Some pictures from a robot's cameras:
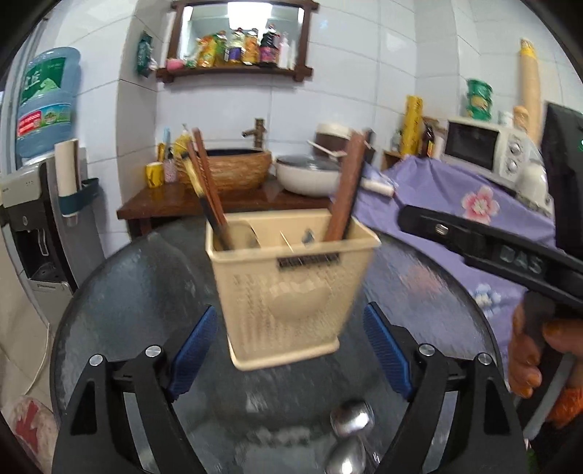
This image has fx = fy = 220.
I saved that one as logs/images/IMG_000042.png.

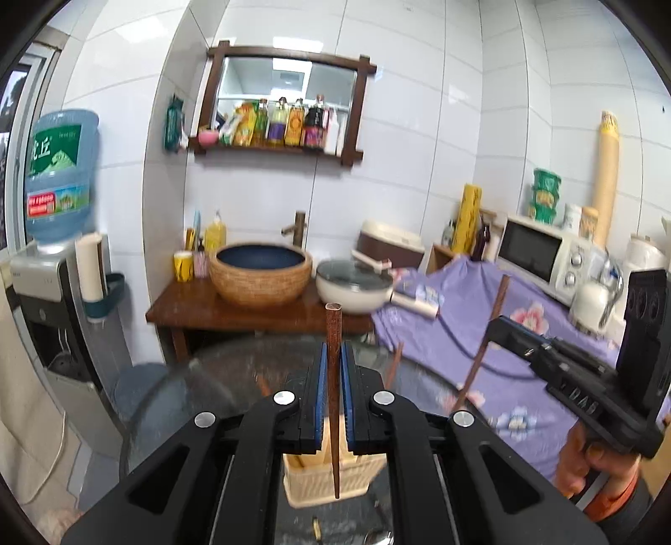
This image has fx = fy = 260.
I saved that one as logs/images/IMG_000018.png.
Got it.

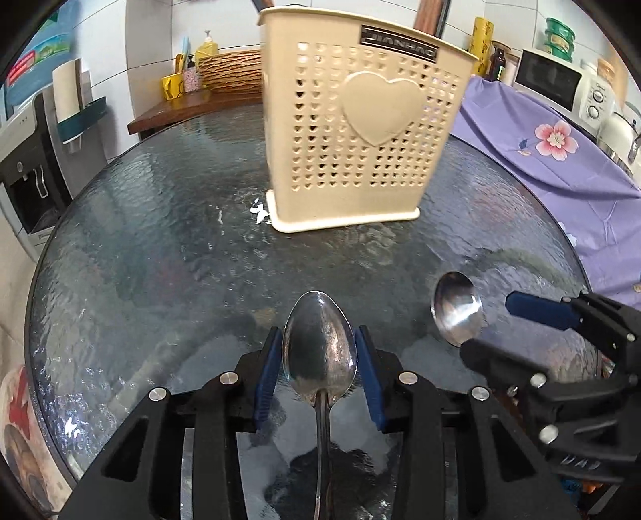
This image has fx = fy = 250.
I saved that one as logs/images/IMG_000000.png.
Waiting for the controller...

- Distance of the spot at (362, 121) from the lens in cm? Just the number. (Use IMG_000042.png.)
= 107.7
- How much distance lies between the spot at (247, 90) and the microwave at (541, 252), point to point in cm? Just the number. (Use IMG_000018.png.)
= 140.6
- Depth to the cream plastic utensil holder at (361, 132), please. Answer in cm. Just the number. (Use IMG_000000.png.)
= 13.2
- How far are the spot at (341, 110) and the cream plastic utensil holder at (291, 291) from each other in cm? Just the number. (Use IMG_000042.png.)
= 117.6
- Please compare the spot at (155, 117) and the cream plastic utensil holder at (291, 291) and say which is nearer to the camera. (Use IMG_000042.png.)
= cream plastic utensil holder at (291, 291)
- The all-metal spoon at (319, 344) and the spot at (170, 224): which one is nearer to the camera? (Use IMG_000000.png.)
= all-metal spoon at (319, 344)
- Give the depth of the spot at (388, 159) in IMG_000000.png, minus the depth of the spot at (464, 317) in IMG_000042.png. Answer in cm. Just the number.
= -14.9
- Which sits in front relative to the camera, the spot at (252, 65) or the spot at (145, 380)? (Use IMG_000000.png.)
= spot at (145, 380)
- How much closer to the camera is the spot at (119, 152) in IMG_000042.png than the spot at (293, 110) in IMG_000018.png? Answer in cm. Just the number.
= 28.6
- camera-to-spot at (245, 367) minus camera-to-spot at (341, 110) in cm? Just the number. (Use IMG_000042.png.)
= -80.6
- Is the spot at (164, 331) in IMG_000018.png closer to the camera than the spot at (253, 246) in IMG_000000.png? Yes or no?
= No
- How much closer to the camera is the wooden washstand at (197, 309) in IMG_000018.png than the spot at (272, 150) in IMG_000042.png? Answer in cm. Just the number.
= 30.1
